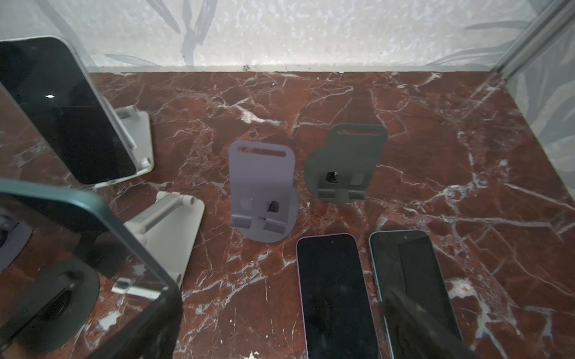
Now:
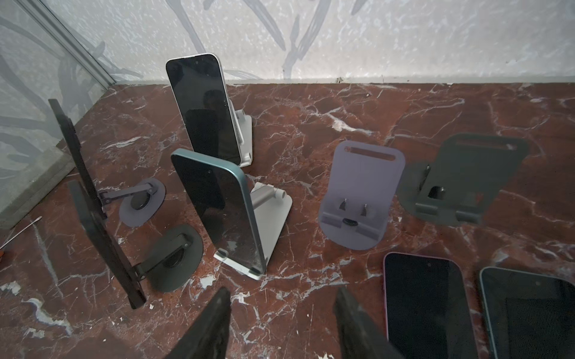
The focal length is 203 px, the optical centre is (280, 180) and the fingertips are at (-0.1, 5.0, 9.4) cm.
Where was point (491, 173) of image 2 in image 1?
[366, 156]
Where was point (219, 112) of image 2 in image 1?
[91, 113]
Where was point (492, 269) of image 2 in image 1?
[377, 233]
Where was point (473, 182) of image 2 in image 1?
[355, 164]
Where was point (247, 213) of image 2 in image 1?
[125, 242]
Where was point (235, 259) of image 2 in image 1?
[144, 285]
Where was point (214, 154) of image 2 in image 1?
[97, 165]
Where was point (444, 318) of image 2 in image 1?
[346, 284]
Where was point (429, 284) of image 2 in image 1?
[333, 259]
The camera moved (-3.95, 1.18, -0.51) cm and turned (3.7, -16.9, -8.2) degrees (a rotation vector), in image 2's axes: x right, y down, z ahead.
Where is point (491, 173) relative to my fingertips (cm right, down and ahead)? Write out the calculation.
In image 1: (366, 156)
Lens distortion: small
Without the rotation = (366, 156) rotated by (-3.7, 16.9, 8.2) degrees = (451, 186)
Shift in x = 451 - 491 = -40 px
Pixels from centre = 451 - 280 = 171 px
Depth = (focal length · move right - pixels from centre · move ahead) / shift = (203 · (-3.95) - 171 · (-0.51)) / (-40) = (-801.85 - (-87.21)) / (-40) = -714.64 / (-40) = 17.9 cm
Right of the camera = (x - centre x) · depth / focal length = (491 - 280) · 17.9 / 203 = 18.6 cm
Down from the camera = (y - centre y) · depth / focal length = (173 - 180) · 17.9 / 203 = -0.6 cm
From the fingertips = (right, down, depth) - fingertips = (18.6, -0.6, 17.9) - (-0.1, 5.0, 9.4) = (18.7, -5.6, 8.5) cm
Between the fingers? no
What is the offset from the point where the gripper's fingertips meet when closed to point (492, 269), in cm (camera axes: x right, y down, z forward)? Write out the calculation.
In image 1: (377, 233)
Lens distortion: small
Without the rotation = (377, 233) rotated by (-3.7, 16.9, 8.2) degrees = (456, 282)
Shift in x = 456 - 492 = -36 px
Pixels from centre = 456 - 280 = 176 px
Depth = (focal length · move right - pixels from centre · move ahead) / shift = (203 · (-3.95) - 176 · (-0.51)) / (-36) = (-801.85 - (-89.76)) / (-36) = -712.09 / (-36) = 19.8 cm
Right of the camera ≈ 20.9 cm
Down from the camera ≈ 8.1 cm
From the fingertips = (right, down, depth) - fingertips = (20.9, 8.1, 19.8) - (-0.1, 5.0, 9.4) = (21.0, 3.1, 10.4) cm
Between the fingers? no
